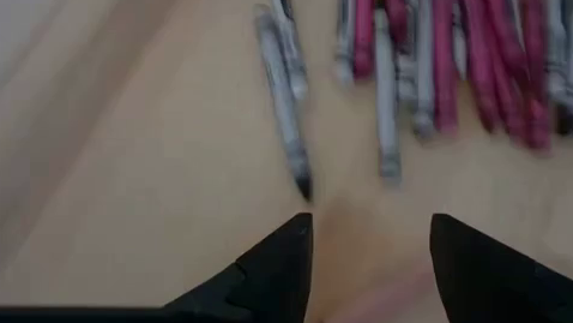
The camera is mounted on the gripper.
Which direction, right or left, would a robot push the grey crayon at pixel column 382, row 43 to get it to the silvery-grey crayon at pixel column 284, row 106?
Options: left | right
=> left
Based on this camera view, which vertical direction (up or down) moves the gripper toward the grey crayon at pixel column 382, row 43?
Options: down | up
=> up
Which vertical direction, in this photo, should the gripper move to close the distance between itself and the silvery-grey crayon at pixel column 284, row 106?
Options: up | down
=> up
